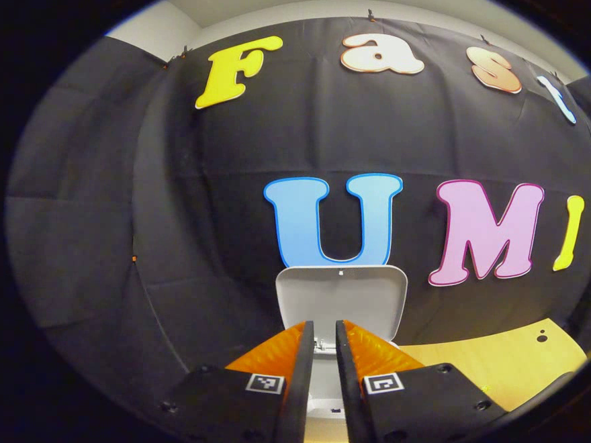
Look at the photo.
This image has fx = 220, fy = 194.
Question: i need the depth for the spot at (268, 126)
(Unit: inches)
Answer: 20.3 inches.

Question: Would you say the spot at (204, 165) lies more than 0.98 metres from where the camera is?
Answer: No.

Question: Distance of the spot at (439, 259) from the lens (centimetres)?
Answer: 44.4 centimetres.

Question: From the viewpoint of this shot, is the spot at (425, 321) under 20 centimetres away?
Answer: No.

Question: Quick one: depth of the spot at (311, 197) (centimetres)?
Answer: 50.3 centimetres.

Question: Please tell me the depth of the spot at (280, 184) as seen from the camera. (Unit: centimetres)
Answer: 52.2 centimetres.

